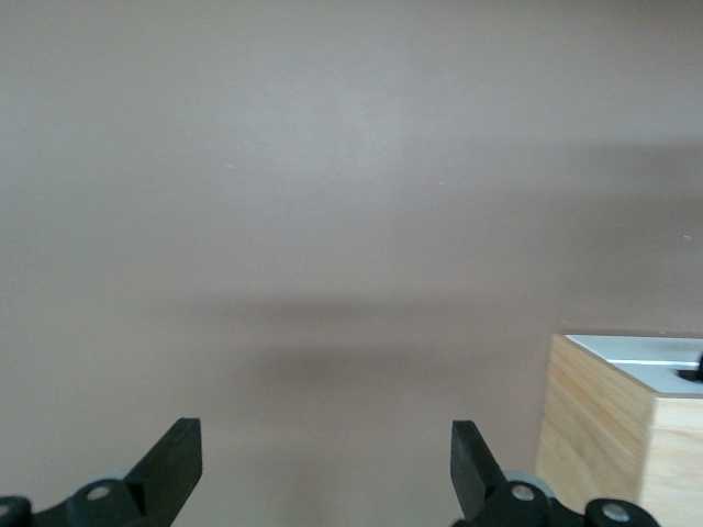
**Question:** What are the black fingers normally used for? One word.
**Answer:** Gripping

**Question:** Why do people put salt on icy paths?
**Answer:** Salt lowers the freezing point of water, so the ice melts.

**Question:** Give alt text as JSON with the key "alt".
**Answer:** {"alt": "Two black gripper fingers in front of a plain grey surface, with part of a light wooden box at the right."}

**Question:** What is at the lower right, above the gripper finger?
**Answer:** A wooden box with a pale top

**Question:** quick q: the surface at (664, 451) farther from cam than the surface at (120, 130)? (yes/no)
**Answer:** no

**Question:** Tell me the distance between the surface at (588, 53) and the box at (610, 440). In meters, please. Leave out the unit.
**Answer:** 0.470

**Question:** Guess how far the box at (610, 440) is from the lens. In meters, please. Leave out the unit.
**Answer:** 0.470

